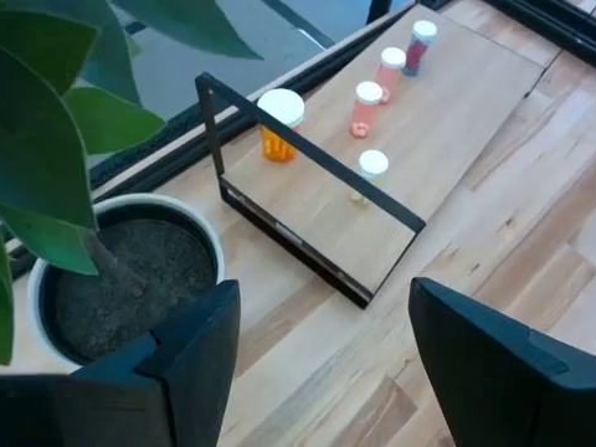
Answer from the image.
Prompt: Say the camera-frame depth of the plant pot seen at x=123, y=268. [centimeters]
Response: Maybe 25.7 centimeters.

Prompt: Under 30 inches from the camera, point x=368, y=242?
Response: yes

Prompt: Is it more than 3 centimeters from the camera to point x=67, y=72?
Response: yes

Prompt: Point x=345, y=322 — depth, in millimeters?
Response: I'd say 406 millimeters.

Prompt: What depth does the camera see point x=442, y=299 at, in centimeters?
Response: Roughly 8.9 centimeters.

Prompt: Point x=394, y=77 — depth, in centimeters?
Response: 46.0 centimeters from the camera.

